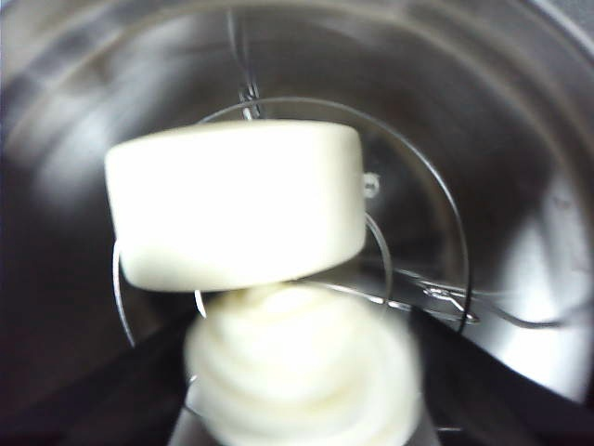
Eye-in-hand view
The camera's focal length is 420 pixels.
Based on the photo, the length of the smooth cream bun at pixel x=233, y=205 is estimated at 2.3 in.
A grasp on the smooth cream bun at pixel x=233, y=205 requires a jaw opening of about 1.3 in.
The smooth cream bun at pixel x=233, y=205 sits 3.3 in from the camera.
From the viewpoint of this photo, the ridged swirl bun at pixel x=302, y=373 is 3.9 in away.
